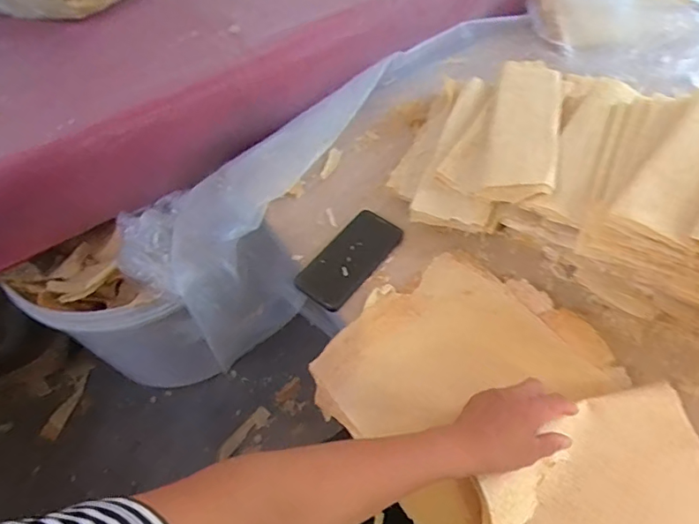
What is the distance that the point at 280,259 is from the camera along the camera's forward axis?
818 millimetres

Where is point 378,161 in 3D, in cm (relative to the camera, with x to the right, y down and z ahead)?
(4.6, -16.1, 81.5)

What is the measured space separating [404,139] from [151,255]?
0.44 meters

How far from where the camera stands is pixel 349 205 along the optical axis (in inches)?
30.71

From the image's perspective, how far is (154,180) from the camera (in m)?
1.17

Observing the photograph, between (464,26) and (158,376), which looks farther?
(158,376)

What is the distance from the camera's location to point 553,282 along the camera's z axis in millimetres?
696

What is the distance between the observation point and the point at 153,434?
1253 millimetres

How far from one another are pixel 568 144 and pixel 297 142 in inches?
16.27

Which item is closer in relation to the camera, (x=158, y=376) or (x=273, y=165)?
(x=273, y=165)

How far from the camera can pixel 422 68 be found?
3.100 feet

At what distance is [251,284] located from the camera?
32.19 inches

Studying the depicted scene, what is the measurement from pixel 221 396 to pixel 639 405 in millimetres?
923

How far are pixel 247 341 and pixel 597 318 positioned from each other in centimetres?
52.9

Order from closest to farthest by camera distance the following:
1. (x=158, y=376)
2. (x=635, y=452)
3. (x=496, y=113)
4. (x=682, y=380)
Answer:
(x=635, y=452), (x=682, y=380), (x=496, y=113), (x=158, y=376)

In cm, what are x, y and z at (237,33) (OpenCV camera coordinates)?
(-18.6, -38.1, 84.6)

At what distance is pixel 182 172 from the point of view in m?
1.23

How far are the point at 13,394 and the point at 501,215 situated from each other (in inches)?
45.38

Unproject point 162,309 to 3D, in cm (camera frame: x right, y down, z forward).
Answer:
(-31.2, 7.9, 84.8)

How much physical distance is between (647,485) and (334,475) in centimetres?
36.8

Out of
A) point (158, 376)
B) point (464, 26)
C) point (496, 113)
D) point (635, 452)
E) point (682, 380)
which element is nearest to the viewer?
point (635, 452)

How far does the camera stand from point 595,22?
92.1cm

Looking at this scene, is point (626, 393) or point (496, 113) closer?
point (626, 393)
